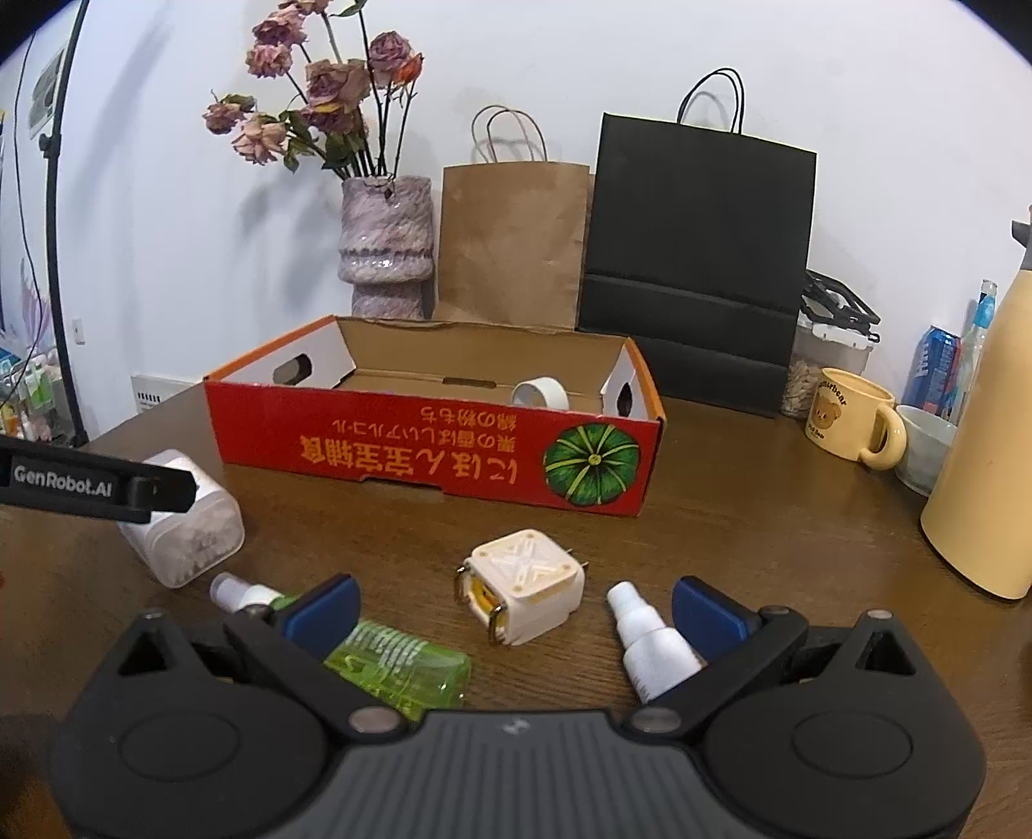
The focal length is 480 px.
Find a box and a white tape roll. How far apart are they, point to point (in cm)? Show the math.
Box: pixel (342, 397), depth ≈ 29.1 cm
White tape roll: pixel (542, 392), depth ≈ 39.4 cm
Difference across the image ≈ 13.4 cm
Depth difference = 39.4 − 29.1 = 10.3 cm
Total distance = √(difference across the image² + depth difference²) = √(13.4² + 10.3²) = 16.9 cm
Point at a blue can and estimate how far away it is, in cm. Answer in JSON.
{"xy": [926, 392], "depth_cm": 48.8}
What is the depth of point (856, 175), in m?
0.44
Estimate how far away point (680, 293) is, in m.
0.49
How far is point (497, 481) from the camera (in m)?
0.31
